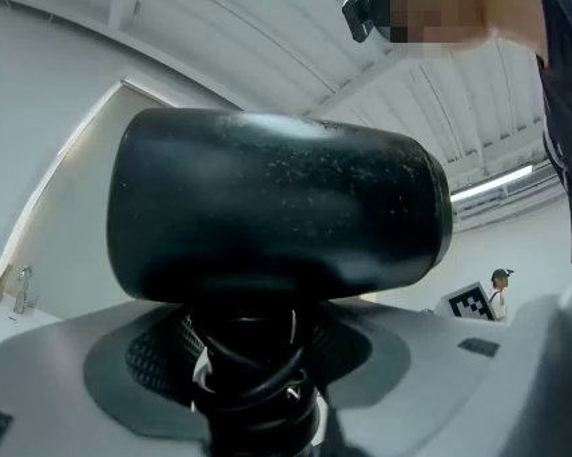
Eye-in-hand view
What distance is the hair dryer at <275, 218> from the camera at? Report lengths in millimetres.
68 millimetres

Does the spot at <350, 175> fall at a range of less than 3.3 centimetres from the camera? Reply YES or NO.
NO

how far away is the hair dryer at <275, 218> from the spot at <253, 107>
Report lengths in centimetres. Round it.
200 centimetres

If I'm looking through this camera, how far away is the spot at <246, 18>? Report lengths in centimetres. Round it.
103 centimetres

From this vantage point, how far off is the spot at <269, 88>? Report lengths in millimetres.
1684 millimetres

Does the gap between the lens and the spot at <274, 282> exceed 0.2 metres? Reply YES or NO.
NO

